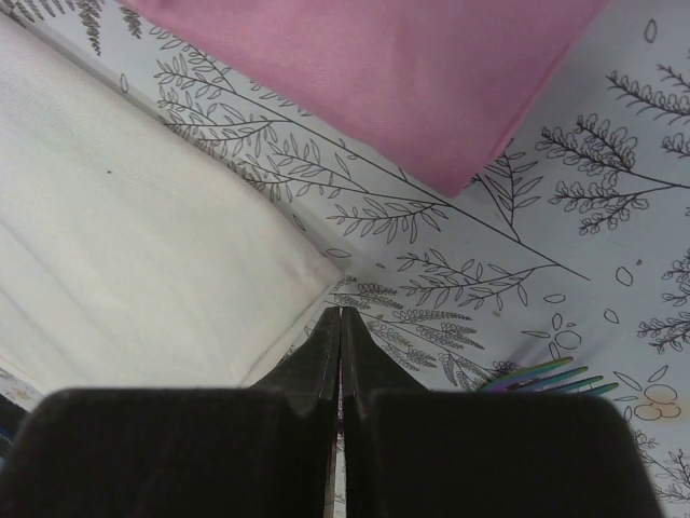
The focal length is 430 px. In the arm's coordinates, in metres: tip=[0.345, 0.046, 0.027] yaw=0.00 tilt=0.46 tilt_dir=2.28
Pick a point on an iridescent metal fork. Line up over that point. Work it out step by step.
Iridescent metal fork: pixel (525, 380)
Spot straight below the gripper: (355, 292)
Error right in the picture ≈ 0.066 m
Error up in the picture ≈ -0.024 m
Picture right, in the arm's axes = (cos(yaw), sin(yaw)) = (cos(0.00), sin(0.00)) = (1.000, 0.000)
Picture up, in the arm's axes = (-sin(yaw), cos(yaw)) = (0.000, 1.000)
Move = error right × picture right + error up × picture up = 0.066 × (1.000, 0.000) + (-0.024) × (0.000, 1.000) = (0.066, -0.024) m
New position = tip + move = (0.345, 0.046) + (0.066, -0.024) = (0.411, 0.022) m
Length of the move = √(0.066² + (-0.024)²) = 0.070 m
Lined up to begin with (within 0.02 m)? 0.070 ≥ 0.02, so no
